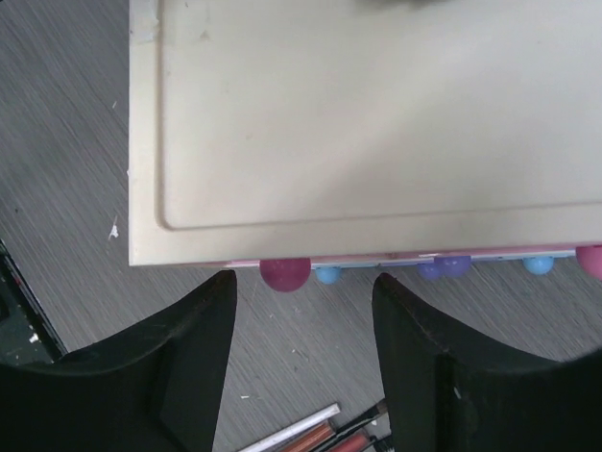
How far is point (458, 111) from where the picture was taken? Roughly is fine.
11 centimeters
Is point (470, 284) in excess of 25 centimeters from the lens?
Yes
Tell me the distance between point (600, 118) and point (281, 269). Roughly is fine.
10 centimeters
How far is point (600, 118) from me, looking through this camera? Roughly is fine.
11 centimeters
